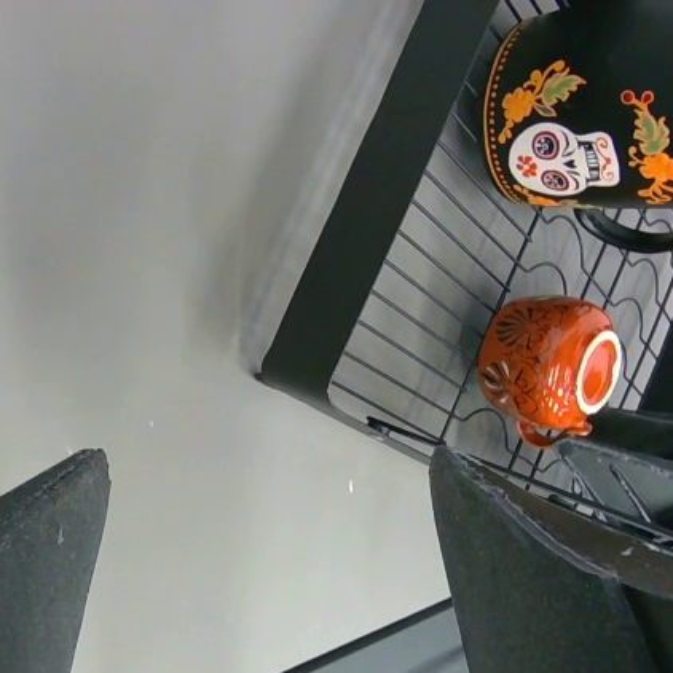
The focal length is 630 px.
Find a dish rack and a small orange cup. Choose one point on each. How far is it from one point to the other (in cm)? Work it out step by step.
Dish rack: pixel (423, 251), depth ~ 34.5 cm
Small orange cup: pixel (550, 358), depth ~ 35.2 cm
Offset in the image plane ~ 9.5 cm
Depth offset = 35.2 - 34.5 = 0.7 cm
Total distance = sqrt(offset in the image plane**2 + depth offset**2) = sqrt(9.5**2 + 0.7**2) = 9.5 cm
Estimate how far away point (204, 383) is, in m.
0.305
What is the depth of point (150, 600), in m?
0.318
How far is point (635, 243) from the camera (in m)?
0.387
